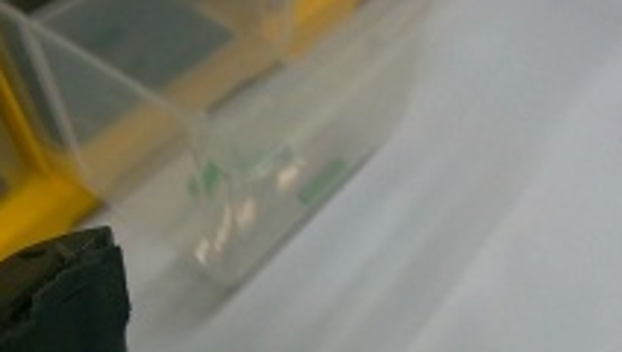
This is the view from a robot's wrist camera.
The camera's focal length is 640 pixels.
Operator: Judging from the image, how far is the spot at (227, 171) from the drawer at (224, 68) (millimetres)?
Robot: ~125 millimetres
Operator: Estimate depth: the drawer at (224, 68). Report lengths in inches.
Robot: Close to 11.0 inches.
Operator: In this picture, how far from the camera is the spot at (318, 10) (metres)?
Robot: Somewhere near 0.275 metres.
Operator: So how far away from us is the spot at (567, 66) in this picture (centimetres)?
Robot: 33.6 centimetres or so.
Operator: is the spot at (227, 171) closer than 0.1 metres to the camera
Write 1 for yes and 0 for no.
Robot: 0
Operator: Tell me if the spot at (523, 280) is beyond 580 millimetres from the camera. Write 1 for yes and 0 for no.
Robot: 0
